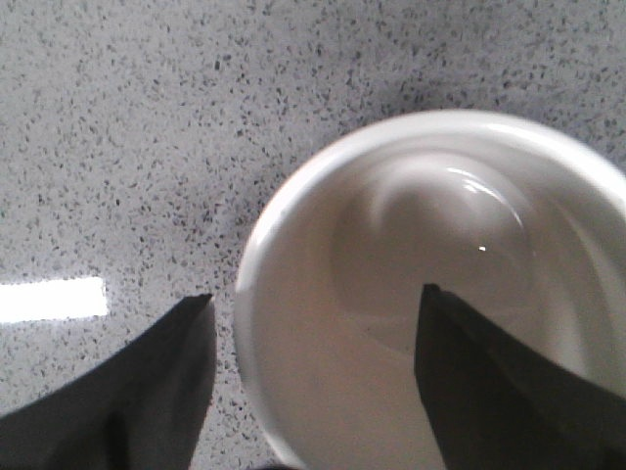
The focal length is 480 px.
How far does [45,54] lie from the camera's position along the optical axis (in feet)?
0.69

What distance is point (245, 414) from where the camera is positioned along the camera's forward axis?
20.9cm

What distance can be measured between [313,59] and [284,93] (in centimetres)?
1.8

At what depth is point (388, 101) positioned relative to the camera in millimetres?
185

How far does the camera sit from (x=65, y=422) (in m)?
0.07

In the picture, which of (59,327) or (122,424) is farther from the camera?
(59,327)

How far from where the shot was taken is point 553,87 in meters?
0.17

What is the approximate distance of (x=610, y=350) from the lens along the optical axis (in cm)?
14.9

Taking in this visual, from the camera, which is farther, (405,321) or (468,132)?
(405,321)

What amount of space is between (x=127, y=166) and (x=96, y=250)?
40 mm

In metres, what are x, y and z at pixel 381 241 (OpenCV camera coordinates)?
(0.027, 0.011, 0.188)

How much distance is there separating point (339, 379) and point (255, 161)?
9.2 centimetres

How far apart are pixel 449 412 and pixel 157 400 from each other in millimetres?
58

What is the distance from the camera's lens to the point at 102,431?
0.07 m

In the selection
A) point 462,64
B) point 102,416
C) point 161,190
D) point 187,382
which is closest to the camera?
point 102,416

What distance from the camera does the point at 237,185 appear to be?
0.655ft

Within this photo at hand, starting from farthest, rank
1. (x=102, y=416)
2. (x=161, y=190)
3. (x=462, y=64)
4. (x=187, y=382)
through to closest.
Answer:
(x=161, y=190) > (x=462, y=64) > (x=187, y=382) > (x=102, y=416)

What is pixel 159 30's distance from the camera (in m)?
0.20

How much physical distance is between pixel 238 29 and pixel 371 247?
10.2 centimetres

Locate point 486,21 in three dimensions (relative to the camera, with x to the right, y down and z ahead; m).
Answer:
(0.063, -0.070, 0.176)

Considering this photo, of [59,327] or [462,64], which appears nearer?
[462,64]

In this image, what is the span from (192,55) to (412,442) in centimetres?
16.3

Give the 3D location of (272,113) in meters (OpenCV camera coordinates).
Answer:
(-0.017, -0.040, 0.194)
